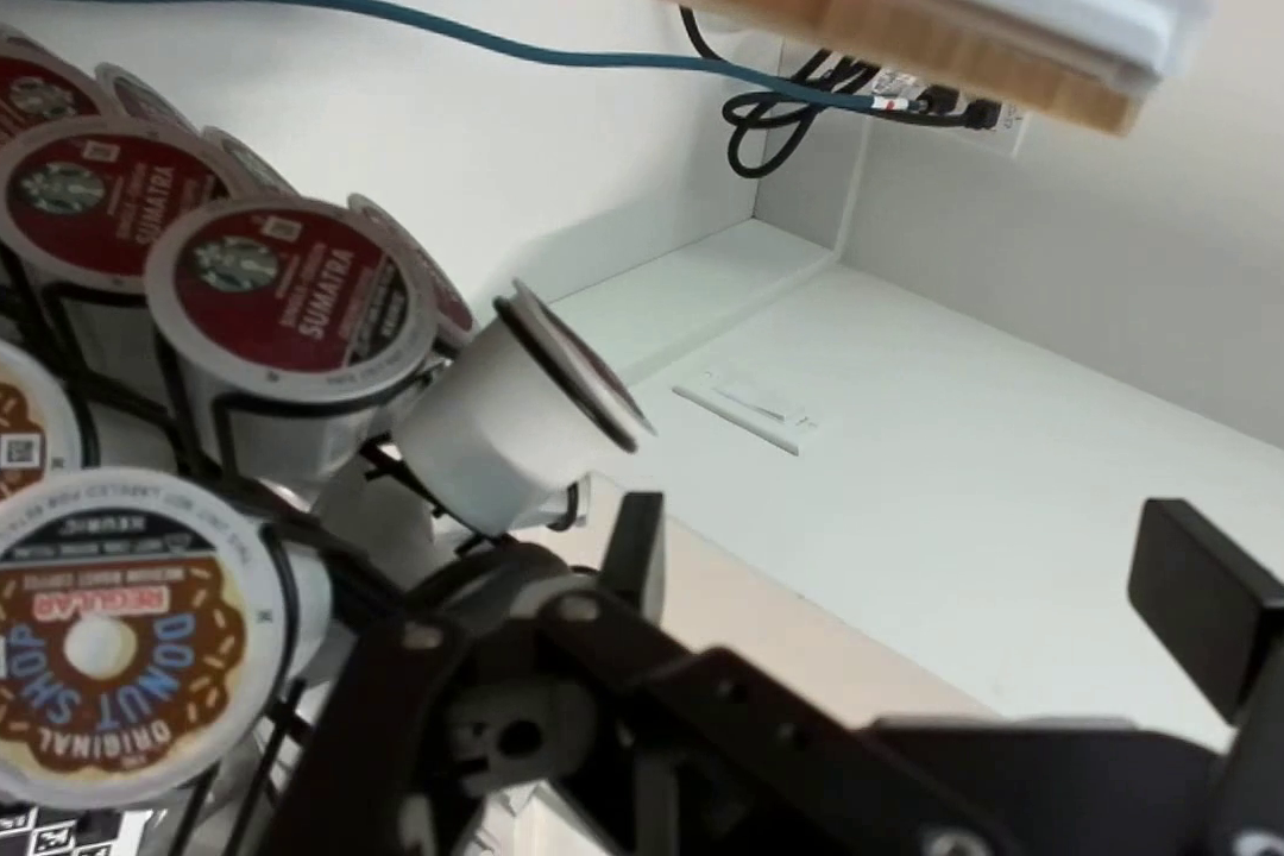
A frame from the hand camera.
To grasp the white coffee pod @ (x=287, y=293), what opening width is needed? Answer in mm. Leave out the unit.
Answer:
50
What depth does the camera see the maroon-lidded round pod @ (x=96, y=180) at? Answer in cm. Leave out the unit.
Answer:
18.7
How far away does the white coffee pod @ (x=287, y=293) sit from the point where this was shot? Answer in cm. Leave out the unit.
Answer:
16.6
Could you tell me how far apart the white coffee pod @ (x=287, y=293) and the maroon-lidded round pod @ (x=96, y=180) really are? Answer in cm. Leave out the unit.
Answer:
6.1
